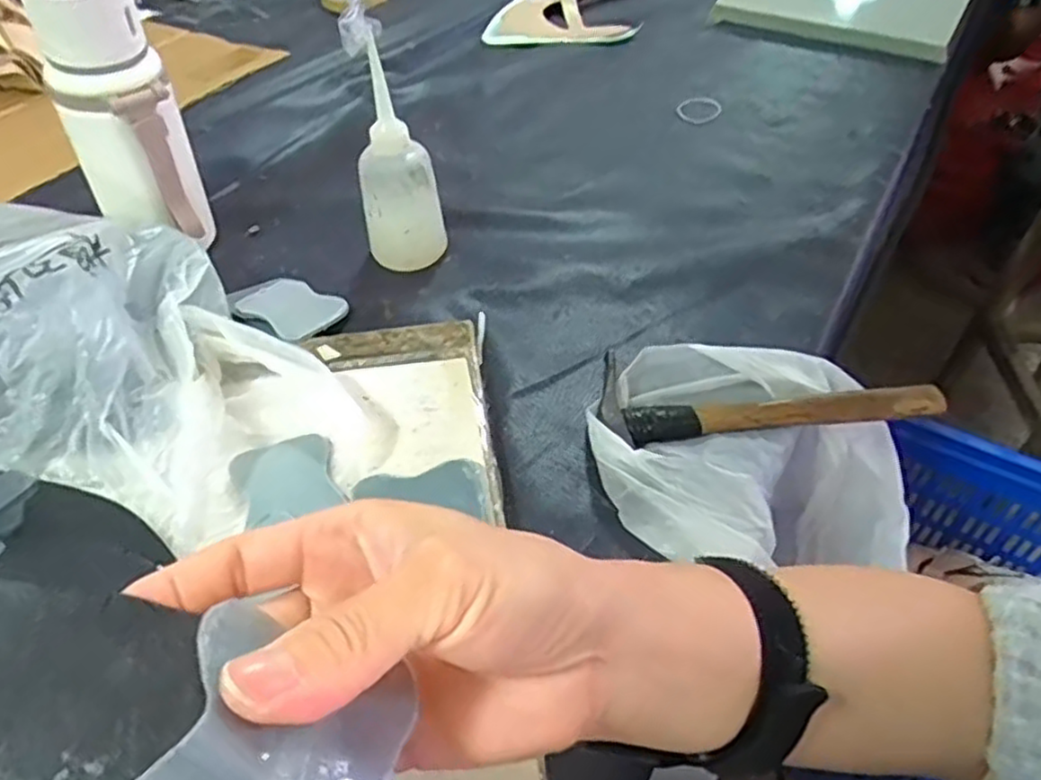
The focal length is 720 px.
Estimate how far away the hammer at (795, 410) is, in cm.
50.0
